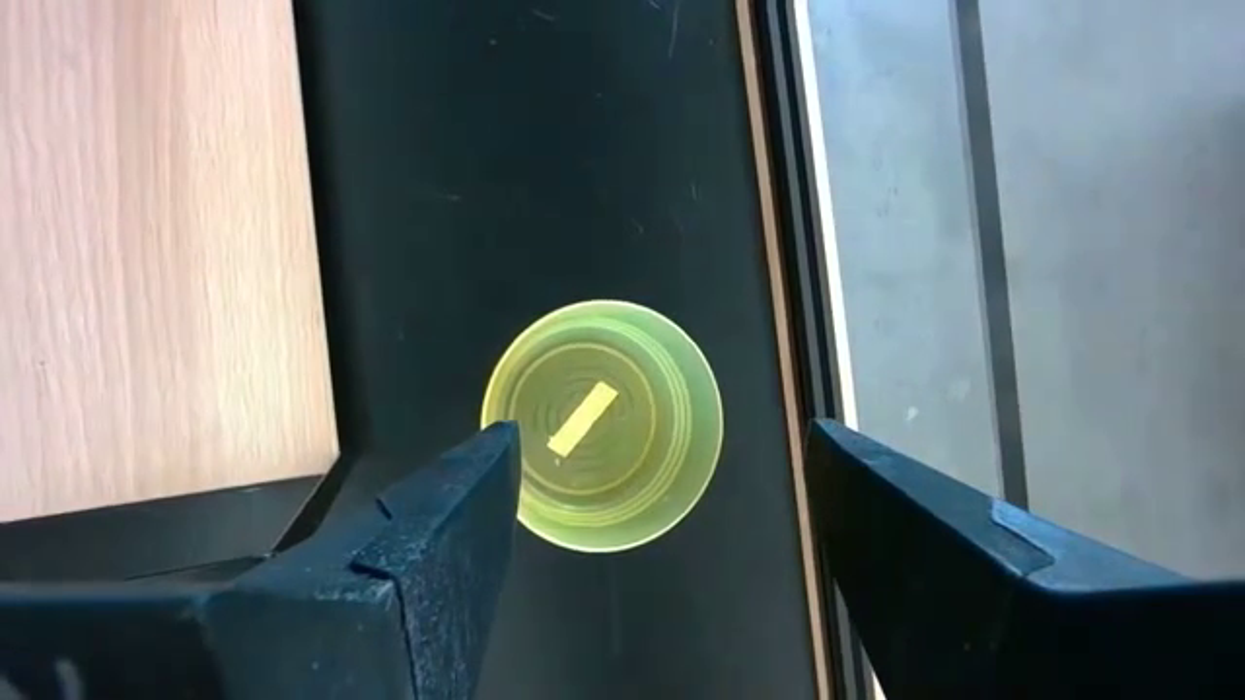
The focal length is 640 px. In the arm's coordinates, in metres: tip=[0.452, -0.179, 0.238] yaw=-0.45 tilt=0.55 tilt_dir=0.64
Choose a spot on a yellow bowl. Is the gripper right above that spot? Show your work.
Yellow bowl: at (602, 422)
Going straight down, the gripper lands at: (519, 439)
Error right in the image ≈ 0.044 m
Error up in the image ≈ 0.009 m
Image right, in the arm's axes = (cos(yaw), sin(yaw)) = (cos(-0.45), sin(-0.45)) = (0.900, -0.435)
Image up, in the arm's axes = (-sin(yaw), cos(yaw)) = (0.435, 0.900)
Move = error right * image right + error up * image up = 0.044 * (0.900, -0.435) + 0.009 * (0.435, 0.900) = (0.044, -0.011) m
Goal = tip + move = (0.452, -0.179) + (0.044, -0.011) = (0.496, -0.190) m
Distance to move = sqrt(0.044^2 + (-0.011)^2) = 0.045 m
Lined up (within 0.02 m)? 0.045 >= 0.02, so no
